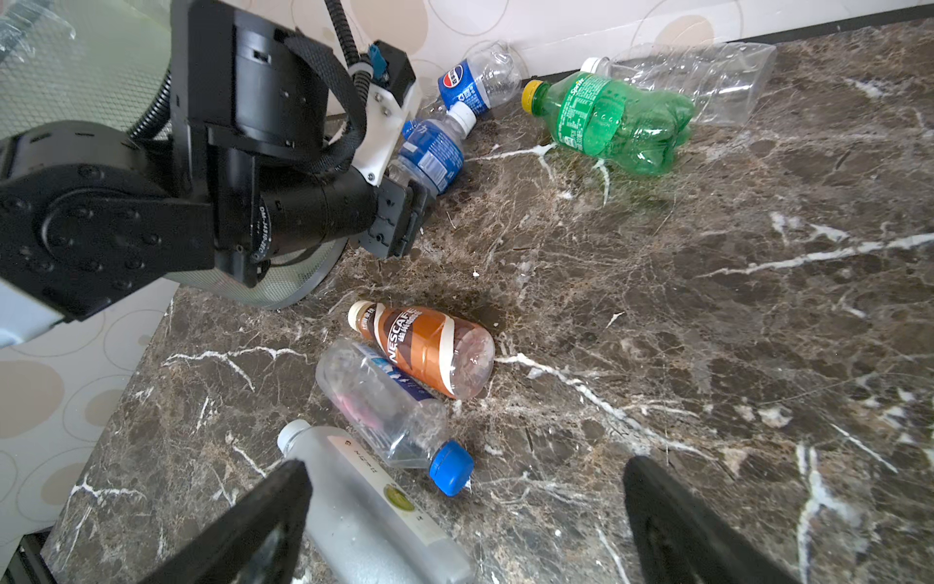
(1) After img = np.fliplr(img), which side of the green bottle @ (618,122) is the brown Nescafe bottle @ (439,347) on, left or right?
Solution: right
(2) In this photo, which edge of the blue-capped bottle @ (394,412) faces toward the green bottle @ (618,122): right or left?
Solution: right
